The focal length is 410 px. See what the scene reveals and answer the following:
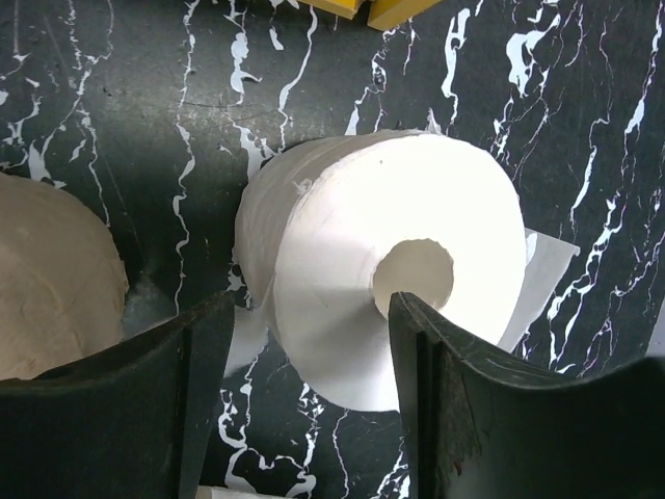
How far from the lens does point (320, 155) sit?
0.503 ft

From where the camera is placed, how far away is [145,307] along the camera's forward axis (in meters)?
0.219

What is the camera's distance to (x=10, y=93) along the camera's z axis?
0.583ft

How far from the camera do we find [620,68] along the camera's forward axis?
298 millimetres

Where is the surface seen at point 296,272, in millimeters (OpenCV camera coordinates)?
(-12, 6, 136)

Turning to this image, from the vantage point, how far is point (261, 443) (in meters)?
0.263

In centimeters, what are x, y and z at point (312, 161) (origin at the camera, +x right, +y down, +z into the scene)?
(-0.8, -3.4, 15.3)

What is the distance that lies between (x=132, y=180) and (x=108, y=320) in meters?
0.087

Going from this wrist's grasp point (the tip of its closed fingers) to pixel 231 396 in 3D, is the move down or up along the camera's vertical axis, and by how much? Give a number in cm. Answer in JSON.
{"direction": "down", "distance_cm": 7.0}

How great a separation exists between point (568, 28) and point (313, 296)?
0.271 m

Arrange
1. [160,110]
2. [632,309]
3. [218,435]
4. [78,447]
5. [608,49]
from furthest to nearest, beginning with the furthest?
[632,309] > [608,49] > [218,435] > [160,110] > [78,447]

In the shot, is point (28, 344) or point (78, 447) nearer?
point (78, 447)

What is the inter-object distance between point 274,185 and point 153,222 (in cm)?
7.9

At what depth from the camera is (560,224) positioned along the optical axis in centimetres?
31.3

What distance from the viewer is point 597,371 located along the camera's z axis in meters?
0.371

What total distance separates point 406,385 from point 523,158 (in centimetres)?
22.7

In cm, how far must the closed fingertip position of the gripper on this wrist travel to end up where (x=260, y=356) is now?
11.6

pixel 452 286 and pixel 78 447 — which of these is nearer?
pixel 78 447

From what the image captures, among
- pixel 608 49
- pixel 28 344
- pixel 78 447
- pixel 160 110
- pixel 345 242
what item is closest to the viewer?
pixel 78 447

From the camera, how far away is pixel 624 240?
0.344 meters

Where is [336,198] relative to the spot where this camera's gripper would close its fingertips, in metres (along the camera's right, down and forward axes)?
(0.009, -0.035, -0.015)

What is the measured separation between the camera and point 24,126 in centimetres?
18.2

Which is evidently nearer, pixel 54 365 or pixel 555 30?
pixel 54 365

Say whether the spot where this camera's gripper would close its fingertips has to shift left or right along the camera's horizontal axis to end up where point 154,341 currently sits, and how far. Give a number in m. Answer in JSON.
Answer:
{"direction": "left", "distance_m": 0.033}

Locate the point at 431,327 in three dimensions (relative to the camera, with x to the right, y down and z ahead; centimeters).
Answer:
(2.5, 1.9, 10.4)

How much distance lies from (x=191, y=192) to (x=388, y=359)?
0.132m
